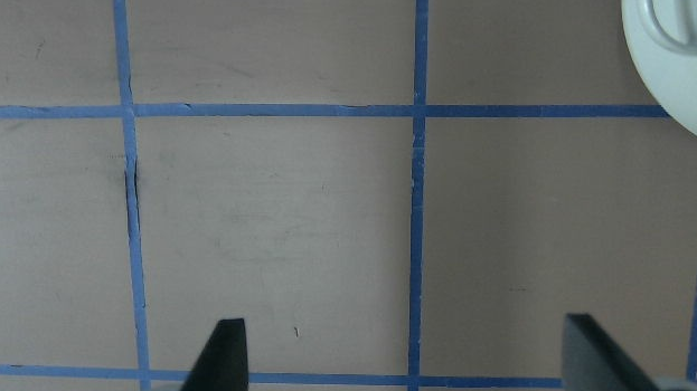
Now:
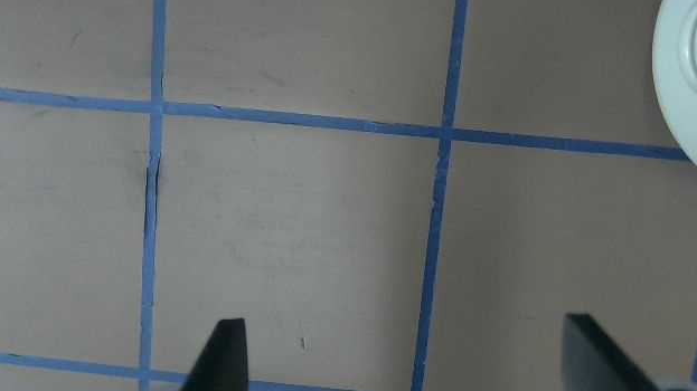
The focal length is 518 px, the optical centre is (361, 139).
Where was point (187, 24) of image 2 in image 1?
[148, 24]
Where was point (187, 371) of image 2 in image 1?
[187, 370]
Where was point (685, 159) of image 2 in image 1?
[665, 115]
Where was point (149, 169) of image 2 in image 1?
[127, 172]
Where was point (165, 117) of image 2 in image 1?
[136, 120]
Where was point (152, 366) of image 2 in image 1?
[151, 367]
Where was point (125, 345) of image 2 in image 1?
[123, 348]
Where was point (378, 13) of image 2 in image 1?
out of view
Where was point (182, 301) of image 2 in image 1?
[174, 300]
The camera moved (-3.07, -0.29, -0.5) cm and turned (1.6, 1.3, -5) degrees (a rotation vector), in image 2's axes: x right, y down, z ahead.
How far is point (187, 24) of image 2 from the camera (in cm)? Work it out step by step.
Same point in image 1: (148, 24)
Lens distortion: small
Corrected for the turn = (148, 24) rotated by (-1.6, -1.3, 5) degrees = (146, 19)
Parallax in x = 146 - 187 = -41 px
Pixels from centre = 146 - 361 = -215 px
Depth = (focal length × move right - pixels from centre × move ahead) / parallax = (518 × (-3.07) - (-215) × (-0.5)) / (-41) = (-1590.26 - 107.5) / (-41) = -1697.76 / (-41) = 41.4 cm
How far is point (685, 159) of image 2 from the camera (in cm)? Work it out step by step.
Same point in image 1: (665, 115)
Lens distortion: small
Corrected for the turn = (665, 115) rotated by (-1.6, -1.3, 5) degrees = (650, 155)
Parallax in x = 650 - 685 = -35 px
Pixels from centre = 650 - 361 = 289 px
Depth = (focal length × move right - pixels from centre × move ahead) / parallax = (518 × (-3.07) - 289 × (-0.5)) / (-35) = (-1590.26 - (-144.5)) / (-35) = -1445.76 / (-35) = 41.3 cm
